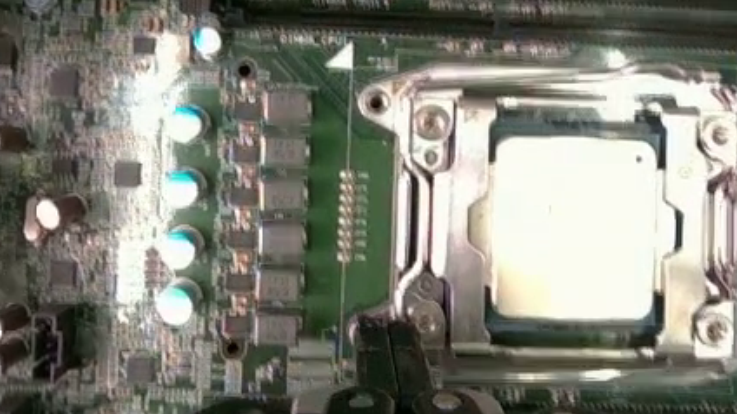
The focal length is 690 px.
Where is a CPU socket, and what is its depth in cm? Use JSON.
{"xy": [571, 195], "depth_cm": 16.2}
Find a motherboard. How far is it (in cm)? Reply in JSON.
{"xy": [571, 115], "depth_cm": 16.8}
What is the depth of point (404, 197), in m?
0.165
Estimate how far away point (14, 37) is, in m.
0.167
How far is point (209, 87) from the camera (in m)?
0.168
